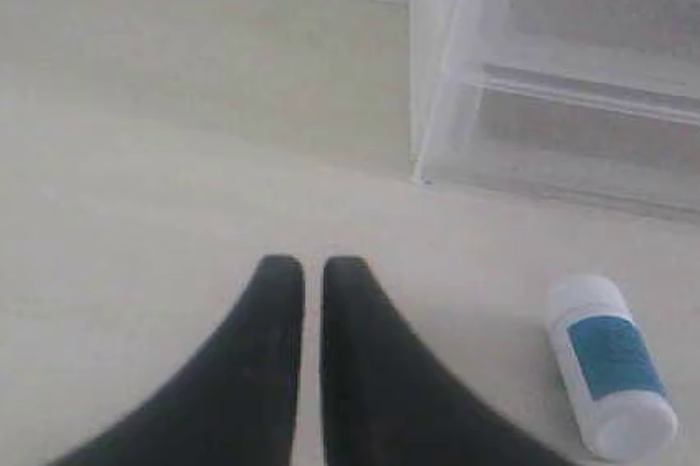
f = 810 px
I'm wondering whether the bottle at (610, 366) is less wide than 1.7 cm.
No.

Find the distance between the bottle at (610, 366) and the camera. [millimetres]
Estimated at 326 mm.

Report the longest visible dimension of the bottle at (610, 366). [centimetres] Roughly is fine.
I make the bottle at (610, 366) about 8 cm.

